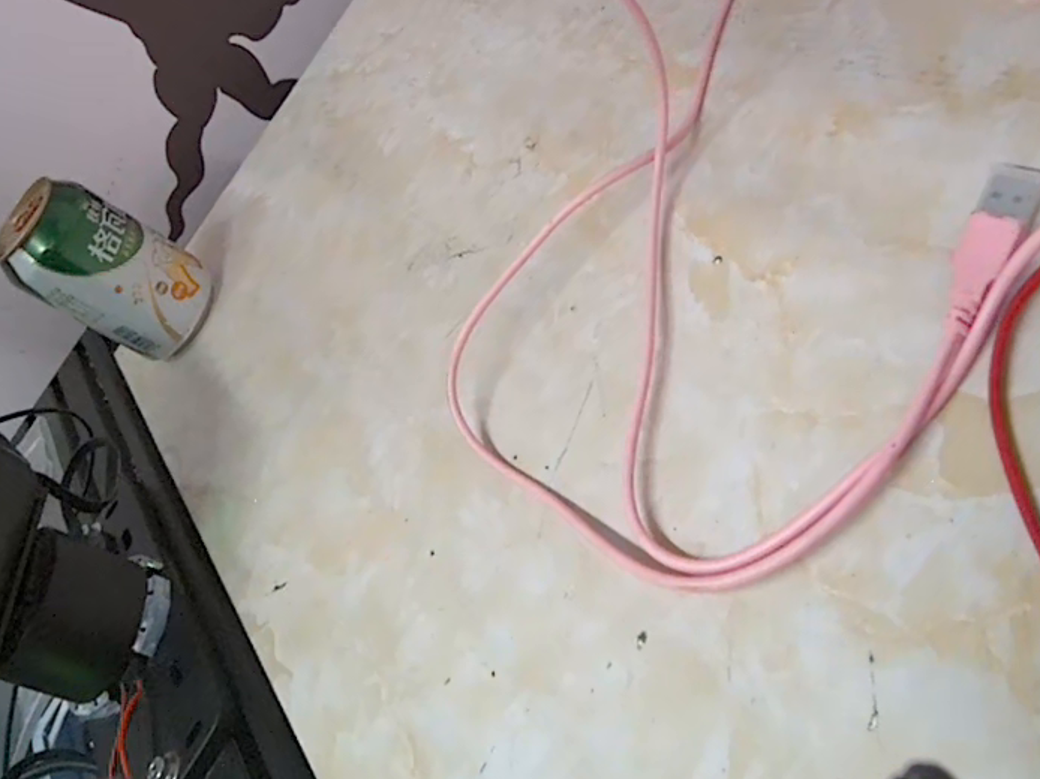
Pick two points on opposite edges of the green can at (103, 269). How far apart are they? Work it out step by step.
Physical size ≈ 6.1 cm
Endpoints: (77, 316), (133, 218)
Size in pixels = sqrt((133 - 77)^2 + (316 - 218)^2) = 113 px
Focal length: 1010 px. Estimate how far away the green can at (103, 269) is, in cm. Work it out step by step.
Distance from the camera = focal length * physical size / size in pixels = 1010 * 6.1 / 113 = 54.5 cm
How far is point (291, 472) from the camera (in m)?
0.480
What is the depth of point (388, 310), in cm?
49.2
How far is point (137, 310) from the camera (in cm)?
59.3
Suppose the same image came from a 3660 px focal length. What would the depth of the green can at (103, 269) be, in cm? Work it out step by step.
Distance from the camera = focal length * physical size / size in pixels = 3660 * 6.1 / 113 = 197.6 cm
